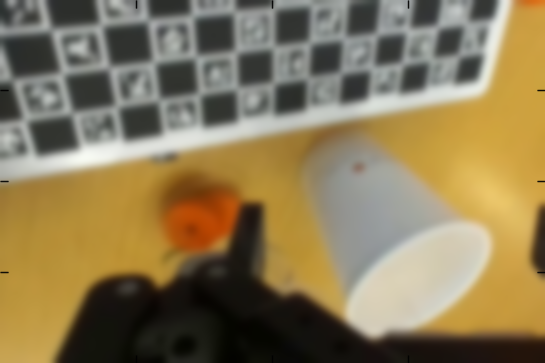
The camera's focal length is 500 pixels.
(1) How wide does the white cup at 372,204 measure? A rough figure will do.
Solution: Close to 7 cm.
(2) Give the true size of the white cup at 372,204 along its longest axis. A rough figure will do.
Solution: It comes to about 12 cm.
